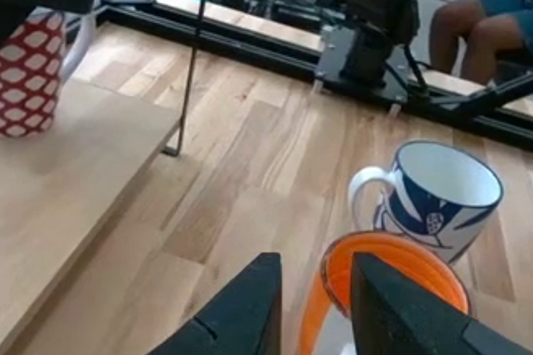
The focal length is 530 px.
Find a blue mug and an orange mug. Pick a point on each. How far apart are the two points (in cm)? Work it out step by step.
Blue mug: pixel (460, 202), depth: about 41.2 cm
Orange mug: pixel (326, 302), depth: about 28.5 cm
Offset across the image: about 12.7 cm
Depth offset = 41.2 - 28.5 = 12.7 cm
Total distance = sqrt(offset across the image^2 + depth offset^2) = sqrt(12.7^2 + 12.7^2) = 18.0 cm
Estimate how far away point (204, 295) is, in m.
0.394
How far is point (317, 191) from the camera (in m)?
0.530
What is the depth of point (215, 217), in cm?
46.5
